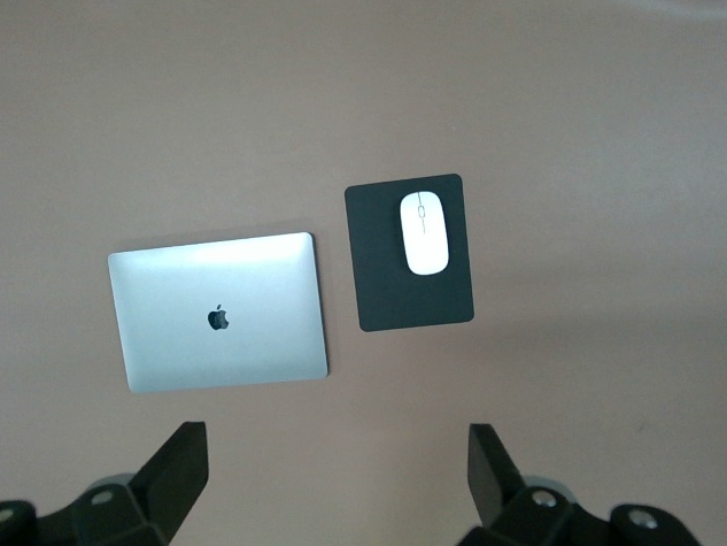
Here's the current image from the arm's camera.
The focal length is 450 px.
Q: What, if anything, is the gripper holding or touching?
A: The gripper isn't holding or touching anything.
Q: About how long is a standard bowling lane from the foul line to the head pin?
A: It is about 18 metres, or 60 feet, long.
Q: What's the 3D distance the laptop at 222,314 to the spot at pixel 606,395 in meters?
A: Around 0.569 m.
Q: Say how far the spot at pixel 171,470 is from the spot at pixel 354,393. Report lengths in meters.
A: Around 0.549 m.
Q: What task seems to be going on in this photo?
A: Arranging computer items on a table
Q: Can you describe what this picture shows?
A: A closed silver laptop lies on a plain, light-coloured surface beside a white mouse on a dark mouse pad, with black gripper parts at the bottom edge.
